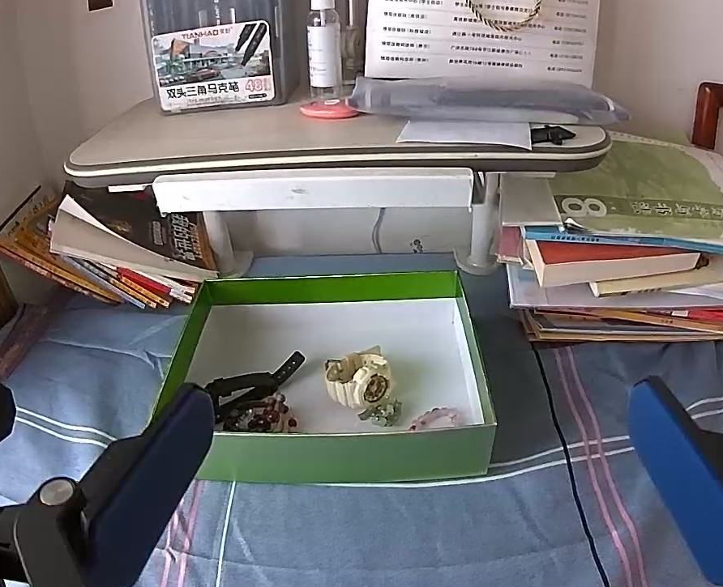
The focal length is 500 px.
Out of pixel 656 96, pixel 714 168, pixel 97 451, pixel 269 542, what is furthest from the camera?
pixel 656 96

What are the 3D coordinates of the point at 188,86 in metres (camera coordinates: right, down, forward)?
(-0.175, -0.197, 0.439)

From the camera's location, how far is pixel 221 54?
420mm

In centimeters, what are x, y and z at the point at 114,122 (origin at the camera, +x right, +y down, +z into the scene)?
(-26.8, -17.2, 46.4)

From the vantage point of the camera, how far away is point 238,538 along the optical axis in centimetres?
36.3

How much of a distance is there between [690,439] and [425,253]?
0.647 metres

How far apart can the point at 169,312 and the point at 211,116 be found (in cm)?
25.9

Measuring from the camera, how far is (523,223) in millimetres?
422

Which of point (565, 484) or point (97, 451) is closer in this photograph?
point (565, 484)

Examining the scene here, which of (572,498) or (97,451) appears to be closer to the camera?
(572,498)

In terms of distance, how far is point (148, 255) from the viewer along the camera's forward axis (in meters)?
0.557

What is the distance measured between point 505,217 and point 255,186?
22.0cm

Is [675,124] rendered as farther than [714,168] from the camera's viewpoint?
Yes

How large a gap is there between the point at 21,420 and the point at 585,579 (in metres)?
0.567

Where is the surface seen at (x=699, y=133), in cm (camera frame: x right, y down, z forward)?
(46.9, -21.8, 55.7)

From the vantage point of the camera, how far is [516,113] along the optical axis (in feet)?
1.203

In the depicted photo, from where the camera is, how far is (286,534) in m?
0.366

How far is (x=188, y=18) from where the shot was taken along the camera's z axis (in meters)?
0.399

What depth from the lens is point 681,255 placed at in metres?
0.404

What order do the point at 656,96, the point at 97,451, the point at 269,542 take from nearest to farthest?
the point at 269,542 → the point at 97,451 → the point at 656,96

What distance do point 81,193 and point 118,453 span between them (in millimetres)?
600

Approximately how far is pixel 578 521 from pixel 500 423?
121 mm

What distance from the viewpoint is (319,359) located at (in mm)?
520
